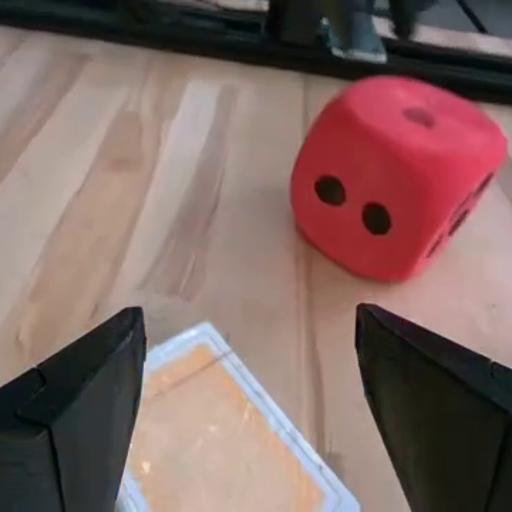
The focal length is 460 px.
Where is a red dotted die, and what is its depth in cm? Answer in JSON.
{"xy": [396, 171], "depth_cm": 20.6}
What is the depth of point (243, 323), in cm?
22.5
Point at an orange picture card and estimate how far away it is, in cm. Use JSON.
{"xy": [205, 441], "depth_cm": 16.5}
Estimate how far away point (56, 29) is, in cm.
42.6
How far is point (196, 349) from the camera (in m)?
0.191
